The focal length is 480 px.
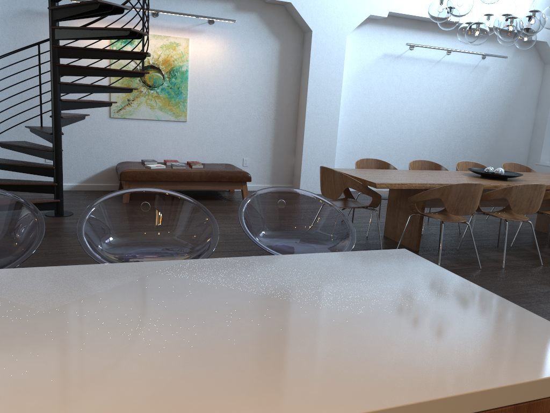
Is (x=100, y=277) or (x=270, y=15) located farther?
(x=270, y=15)

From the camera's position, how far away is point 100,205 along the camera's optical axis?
1894 mm

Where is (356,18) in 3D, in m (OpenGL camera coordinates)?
(1.28, 2.96, -7.50)

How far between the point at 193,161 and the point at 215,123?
26.4 inches

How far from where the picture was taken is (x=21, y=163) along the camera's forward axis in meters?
5.43

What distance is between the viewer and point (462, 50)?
8677 millimetres

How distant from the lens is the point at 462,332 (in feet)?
4.01

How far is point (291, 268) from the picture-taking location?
5.30 ft

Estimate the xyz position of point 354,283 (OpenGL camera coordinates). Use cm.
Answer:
(25, -24, -152)

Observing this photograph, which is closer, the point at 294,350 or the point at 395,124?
the point at 294,350

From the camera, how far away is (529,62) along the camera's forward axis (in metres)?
9.27

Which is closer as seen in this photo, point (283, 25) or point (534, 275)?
point (534, 275)

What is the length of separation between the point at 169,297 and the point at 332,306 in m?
0.45

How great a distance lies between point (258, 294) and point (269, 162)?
6.53 metres

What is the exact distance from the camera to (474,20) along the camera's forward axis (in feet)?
27.1

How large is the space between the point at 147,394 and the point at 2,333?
421 mm

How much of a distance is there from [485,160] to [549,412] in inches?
361

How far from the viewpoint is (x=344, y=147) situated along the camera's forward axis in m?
8.26

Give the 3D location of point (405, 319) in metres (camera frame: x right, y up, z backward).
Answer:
(0.35, -0.30, -1.28)

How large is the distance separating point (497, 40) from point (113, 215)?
901 centimetres

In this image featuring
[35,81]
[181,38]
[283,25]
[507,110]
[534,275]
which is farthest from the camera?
[507,110]

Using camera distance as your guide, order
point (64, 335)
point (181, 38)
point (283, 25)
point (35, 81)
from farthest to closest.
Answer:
1. point (283, 25)
2. point (181, 38)
3. point (35, 81)
4. point (64, 335)

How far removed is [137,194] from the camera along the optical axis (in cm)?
201
